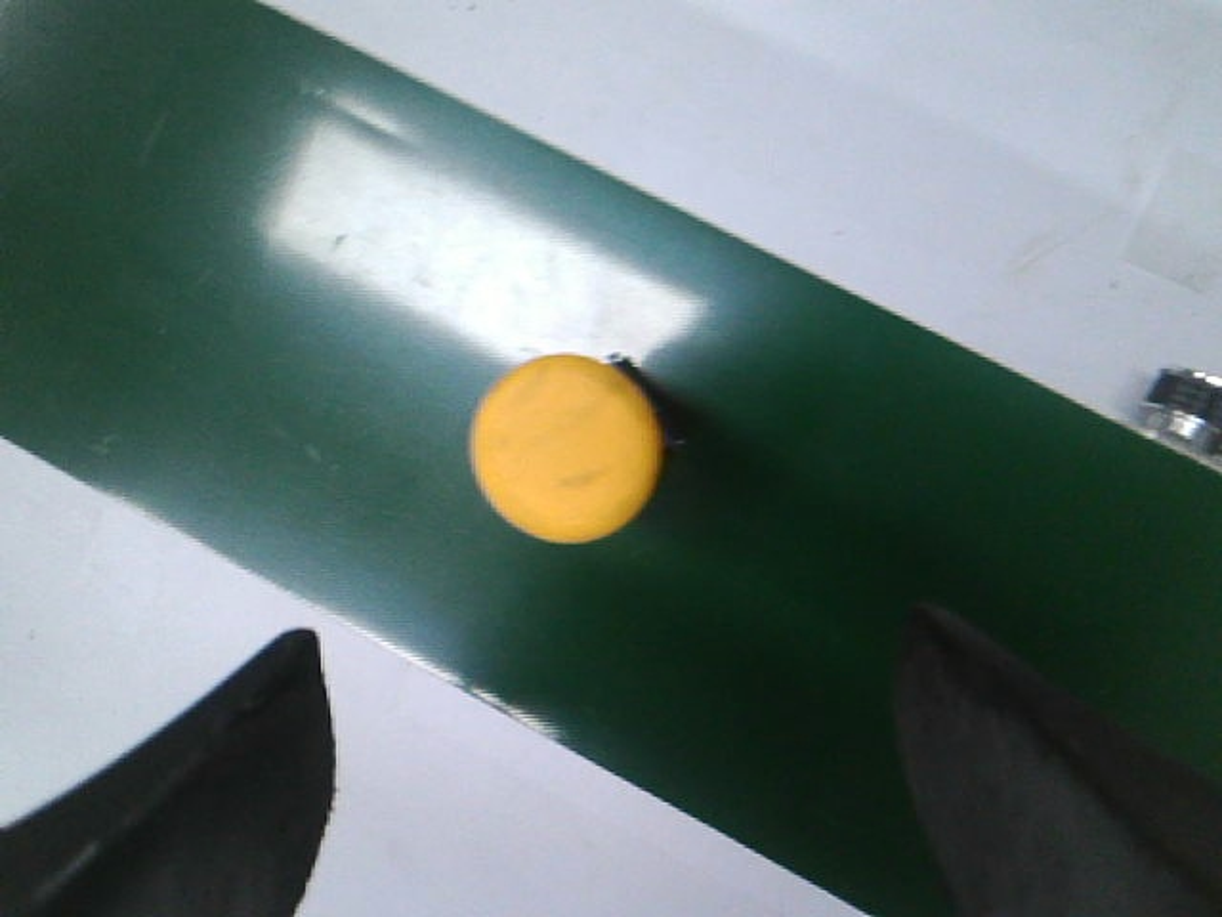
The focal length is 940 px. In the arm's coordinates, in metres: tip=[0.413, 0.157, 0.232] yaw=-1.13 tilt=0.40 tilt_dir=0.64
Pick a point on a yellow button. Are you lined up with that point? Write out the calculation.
Yellow button: at (566, 434)
Where the gripper would land: (668, 570)
Gap right in the picture: about -0.011 m
Gap up in the picture: about 0.033 m
Picture right, in the arm's axes = (cos(yaw), sin(yaw)) = (cos(-1.13), sin(-1.13)) = (0.427, -0.904)
Picture up, in the arm's axes = (-sin(yaw), cos(yaw)) = (0.904, 0.427)
Move = gap right * picture right + gap up * picture up = -0.011 * (0.427, -0.904) + 0.033 * (0.904, 0.427) = (0.025, 0.024) m
Goal = tip + move = (0.413, 0.157) + (0.025, 0.024) = (0.438, 0.181) m
Distance to move = sqrt(0.025^2 + 0.024^2) = 0.035 m
Lined up (within 0.02 m)? 0.035 >= 0.02, so no
